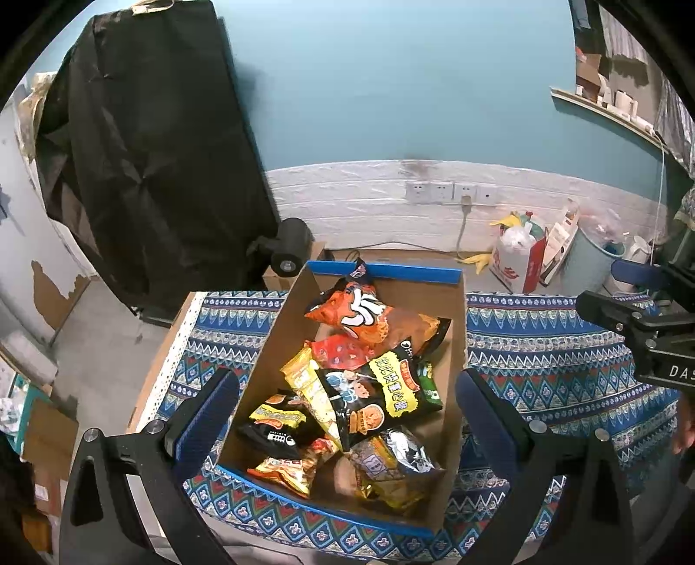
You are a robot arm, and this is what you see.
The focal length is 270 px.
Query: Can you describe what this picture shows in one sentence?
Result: An open cardboard box full of colorful snack bags sits on a table with a blue patterned cloth, with dark gripper arms at the edges and a blue and white wall behind.
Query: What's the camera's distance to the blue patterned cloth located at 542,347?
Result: 34.9 centimeters.
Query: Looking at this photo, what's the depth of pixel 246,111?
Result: 71.0 centimeters.
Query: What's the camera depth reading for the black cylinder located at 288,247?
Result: 89.0 centimeters.
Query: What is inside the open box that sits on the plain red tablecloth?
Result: The tablecloth is actually blue and patterned, and the box on it holds snack bags.
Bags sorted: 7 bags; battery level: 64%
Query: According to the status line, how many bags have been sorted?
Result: 7 bags have been sorted.
